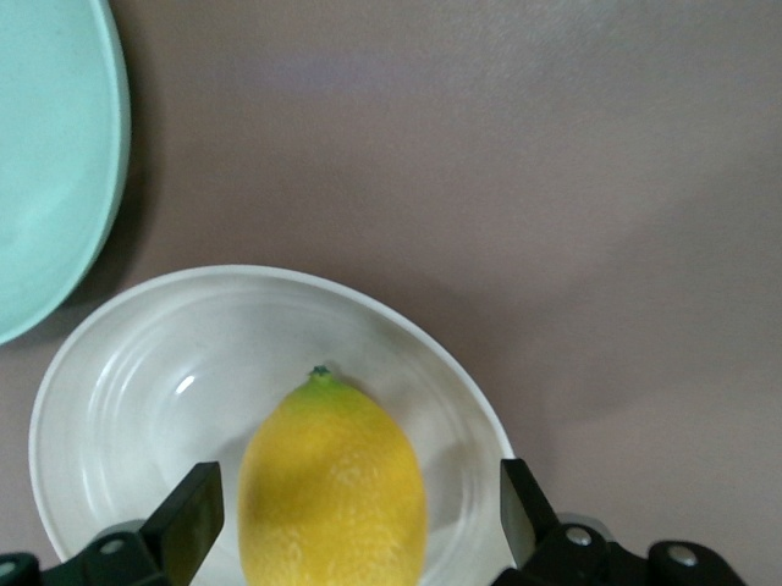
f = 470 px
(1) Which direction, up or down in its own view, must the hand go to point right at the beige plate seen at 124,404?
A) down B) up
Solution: B
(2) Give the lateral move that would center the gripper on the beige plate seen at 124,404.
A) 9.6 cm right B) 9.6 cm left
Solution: B
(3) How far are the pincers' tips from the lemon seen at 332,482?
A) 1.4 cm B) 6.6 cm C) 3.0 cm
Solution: C
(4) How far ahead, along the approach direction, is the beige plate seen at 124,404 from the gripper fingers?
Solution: 2.5 cm.
